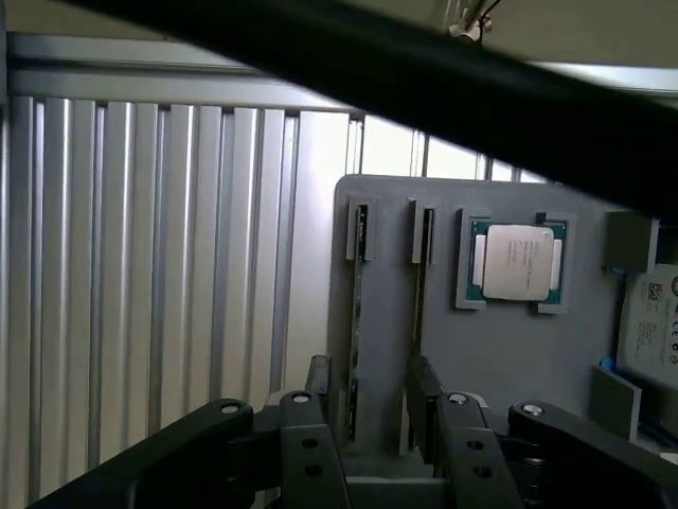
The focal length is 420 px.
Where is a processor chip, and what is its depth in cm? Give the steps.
Pixel: (519, 251)
Endpoints: (516, 299), (520, 225)
Apparent span = √((520 - 516)² + (299 - 225)²) = 74 px
True span ≈ 4.2 cm
Distance = focal length · true span / apparent span = 420 · 4.2 / 74 = 23.8 cm
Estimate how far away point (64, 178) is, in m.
0.26
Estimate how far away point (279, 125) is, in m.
0.26
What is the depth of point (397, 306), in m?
0.25
